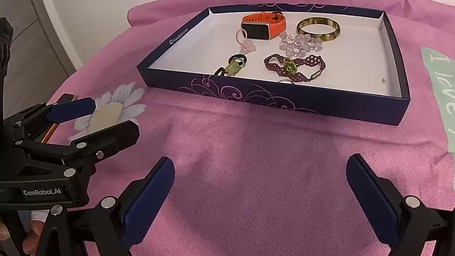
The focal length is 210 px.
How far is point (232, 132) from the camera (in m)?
0.179
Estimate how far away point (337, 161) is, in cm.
14.3
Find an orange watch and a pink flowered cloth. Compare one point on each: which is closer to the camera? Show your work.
Orange watch: at (261, 26), depth ≈ 27.1 cm
Pink flowered cloth: at (261, 222), depth ≈ 12.0 cm
Compare the depths: 12.0 < 27.1
Closer to the camera: pink flowered cloth
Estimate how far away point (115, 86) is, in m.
0.274
